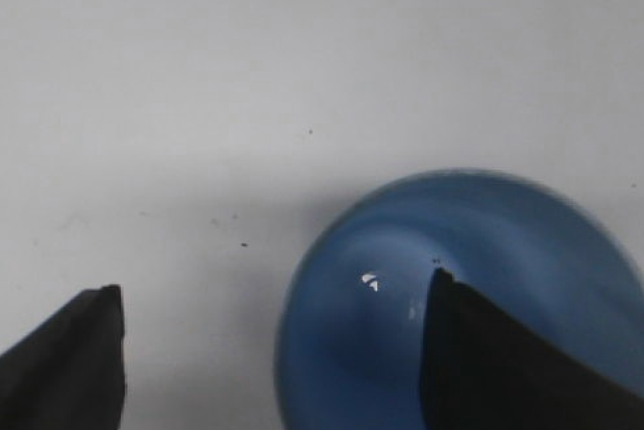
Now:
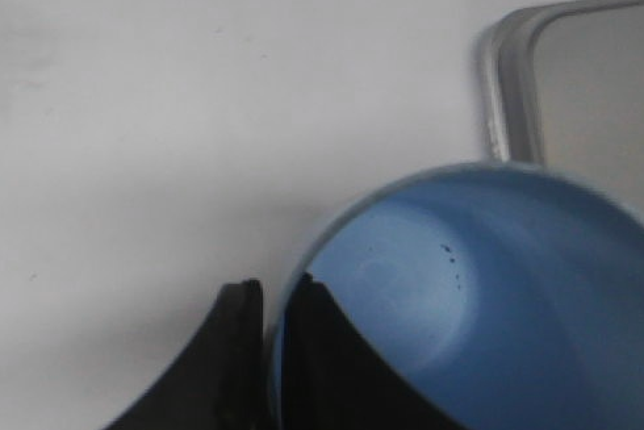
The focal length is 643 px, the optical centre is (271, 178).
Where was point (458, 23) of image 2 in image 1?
out of view
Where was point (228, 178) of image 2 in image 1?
[559, 56]
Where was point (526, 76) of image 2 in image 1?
out of view
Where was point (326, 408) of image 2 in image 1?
on the gripper
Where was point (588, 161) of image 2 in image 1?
out of view
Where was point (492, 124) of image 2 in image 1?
out of view
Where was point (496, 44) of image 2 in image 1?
out of view
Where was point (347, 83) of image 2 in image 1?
out of view
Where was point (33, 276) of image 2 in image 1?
[311, 126]
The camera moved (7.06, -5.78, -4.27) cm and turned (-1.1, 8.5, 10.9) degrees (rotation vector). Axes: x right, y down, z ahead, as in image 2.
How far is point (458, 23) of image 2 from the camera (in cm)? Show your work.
In image 1: out of view, so can't triangulate
Estimated depth ~ 28.6 cm
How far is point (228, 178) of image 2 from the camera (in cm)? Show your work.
In image 1: (559, 56)
Lens distortion: small
Corrected for the turn = (559, 56) rotated by (1.1, -8.5, -10.9) degrees = (425, 8)
Shift in x = 425 - 228 = 197 px
Pixels from centre = 425 - 271 = 154 px
Depth = (focal length * move right - pixels from centre * move ahead) / shift = (643 * 7.06 - 154 * (-4.27)) / 197 = (4539.58 - (-657.58)) / 197 = 5197.16 / 197 = 26.4 cm
